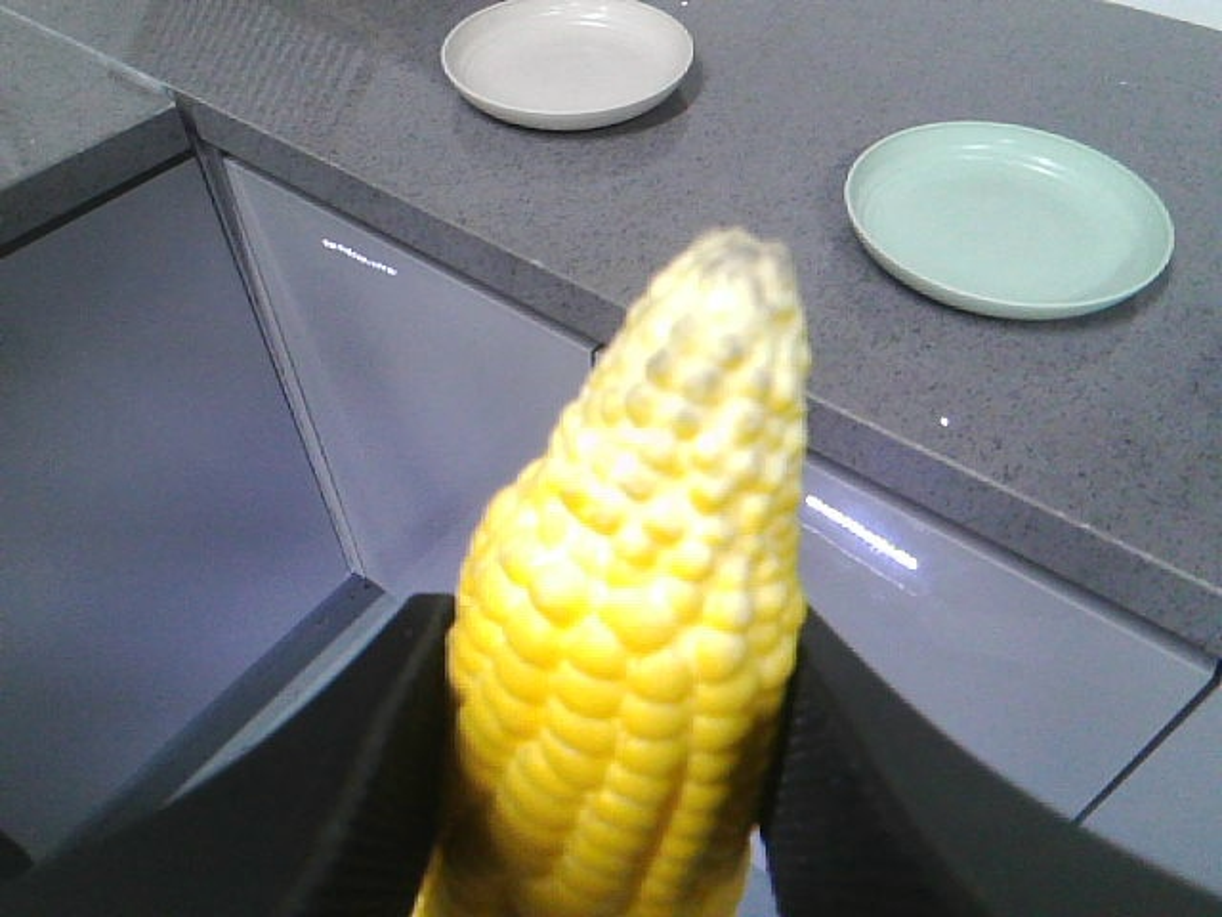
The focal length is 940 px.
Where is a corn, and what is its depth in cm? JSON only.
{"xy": [621, 644], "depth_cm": 9.1}
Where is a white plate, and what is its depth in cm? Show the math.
Position in the image: (554, 65)
Endpoints: (443, 64), (688, 64)
Size in pixels = 688 - 443 = 245 px
Physical size ~ 19.4 cm
Depth = focal length * physical size / size in pixels = 940 * 19.4 / 245 = 74.4 cm
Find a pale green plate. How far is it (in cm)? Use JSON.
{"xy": [1007, 220], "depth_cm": 63.2}
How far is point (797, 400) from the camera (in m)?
0.094
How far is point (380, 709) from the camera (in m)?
0.086
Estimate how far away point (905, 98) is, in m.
0.753
